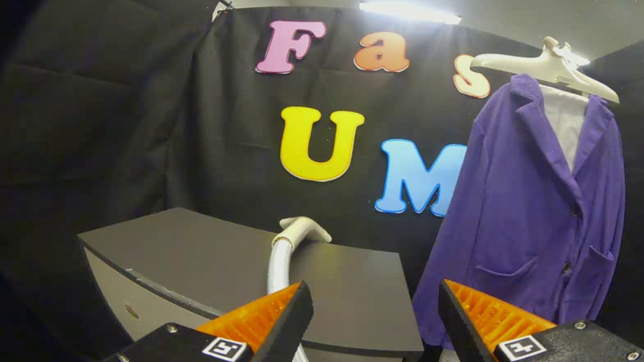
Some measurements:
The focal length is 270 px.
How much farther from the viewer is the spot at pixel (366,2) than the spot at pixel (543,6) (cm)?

93.2 cm.

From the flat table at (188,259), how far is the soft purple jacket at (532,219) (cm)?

56.8 cm.

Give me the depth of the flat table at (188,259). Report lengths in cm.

37.3 cm.

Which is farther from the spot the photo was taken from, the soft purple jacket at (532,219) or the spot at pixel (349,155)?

The spot at pixel (349,155).

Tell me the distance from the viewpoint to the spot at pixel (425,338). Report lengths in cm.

40.2 cm.

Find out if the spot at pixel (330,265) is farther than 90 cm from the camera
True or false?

False.

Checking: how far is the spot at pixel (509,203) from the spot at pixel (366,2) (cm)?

285.6 cm.

